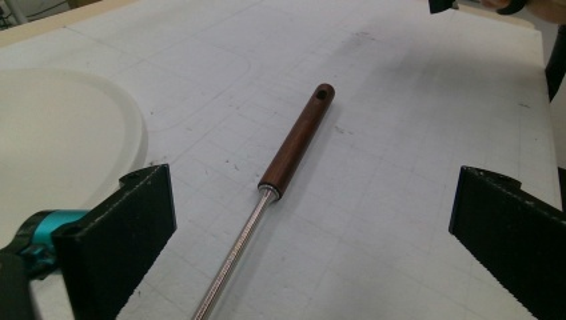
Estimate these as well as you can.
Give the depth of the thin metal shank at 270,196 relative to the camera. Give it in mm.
Around 182 mm.
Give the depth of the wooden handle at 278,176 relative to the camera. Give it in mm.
Around 186 mm.
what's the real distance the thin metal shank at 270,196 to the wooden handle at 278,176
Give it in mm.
Close to 14 mm.
